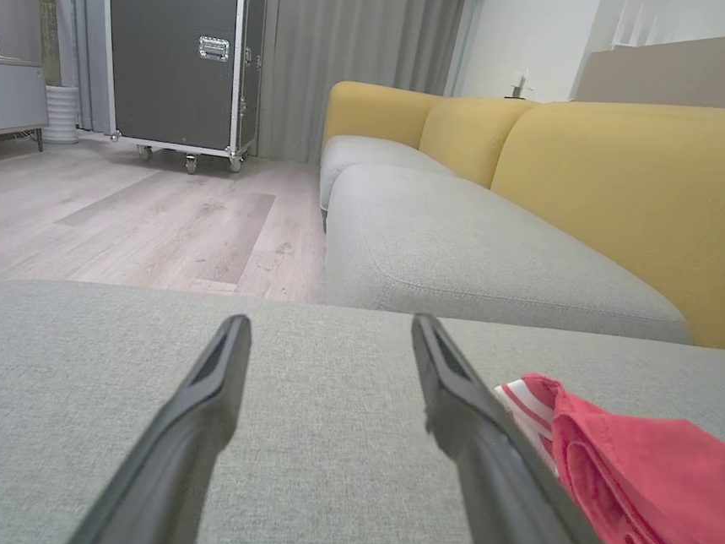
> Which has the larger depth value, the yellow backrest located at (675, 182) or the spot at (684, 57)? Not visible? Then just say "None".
the spot at (684, 57)
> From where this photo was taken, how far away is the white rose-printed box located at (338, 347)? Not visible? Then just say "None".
None
